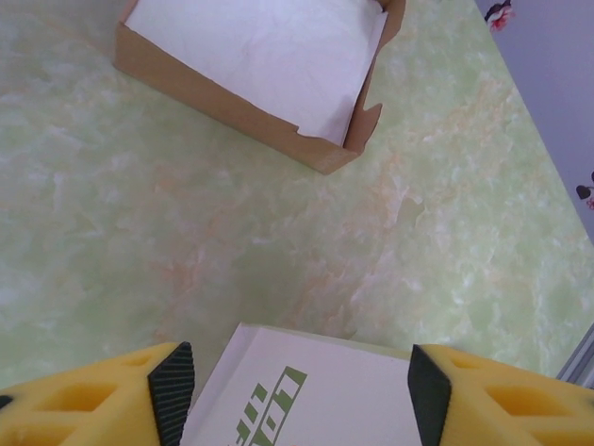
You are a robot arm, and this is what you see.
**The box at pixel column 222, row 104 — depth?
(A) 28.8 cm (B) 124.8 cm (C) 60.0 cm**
A

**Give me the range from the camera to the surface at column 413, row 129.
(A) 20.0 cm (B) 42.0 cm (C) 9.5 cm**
B

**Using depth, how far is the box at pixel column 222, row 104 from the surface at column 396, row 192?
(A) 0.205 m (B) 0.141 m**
A

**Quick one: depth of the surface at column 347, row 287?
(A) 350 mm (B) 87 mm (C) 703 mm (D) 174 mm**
A

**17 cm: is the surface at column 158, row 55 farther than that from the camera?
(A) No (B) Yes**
B

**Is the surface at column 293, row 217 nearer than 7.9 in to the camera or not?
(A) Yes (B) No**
B

